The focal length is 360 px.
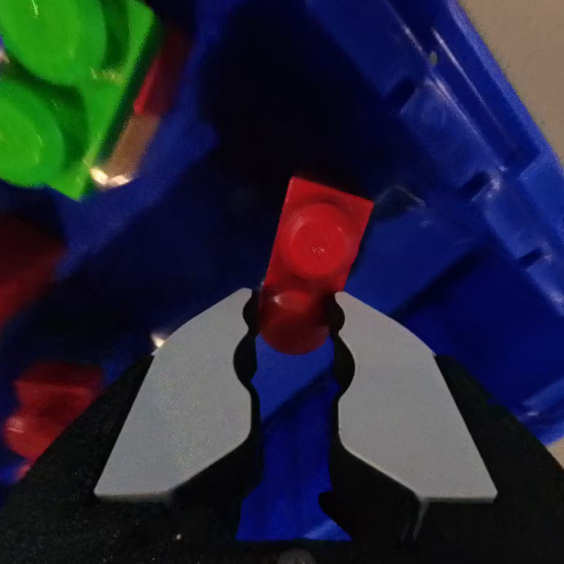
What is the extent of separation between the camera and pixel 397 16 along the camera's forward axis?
8.4cm

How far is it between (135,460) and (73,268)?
17.1 centimetres

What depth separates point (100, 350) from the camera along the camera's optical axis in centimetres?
20.7

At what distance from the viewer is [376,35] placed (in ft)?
0.284

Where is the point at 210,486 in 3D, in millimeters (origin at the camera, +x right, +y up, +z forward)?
(-13, -37, 62)

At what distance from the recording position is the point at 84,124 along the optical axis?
0.400 ft

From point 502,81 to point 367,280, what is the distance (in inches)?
5.42

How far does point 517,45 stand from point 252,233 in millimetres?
145

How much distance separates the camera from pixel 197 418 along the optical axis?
7.4 cm

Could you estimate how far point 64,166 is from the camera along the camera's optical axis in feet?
0.379

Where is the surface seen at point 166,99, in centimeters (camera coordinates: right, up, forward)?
(-4.8, 7.5, 16.5)

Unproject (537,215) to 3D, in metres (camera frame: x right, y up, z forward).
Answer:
(0.070, 0.017, 0.100)

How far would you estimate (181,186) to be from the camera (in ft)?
0.621

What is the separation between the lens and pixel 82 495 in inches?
2.32

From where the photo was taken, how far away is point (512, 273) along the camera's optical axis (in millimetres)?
176
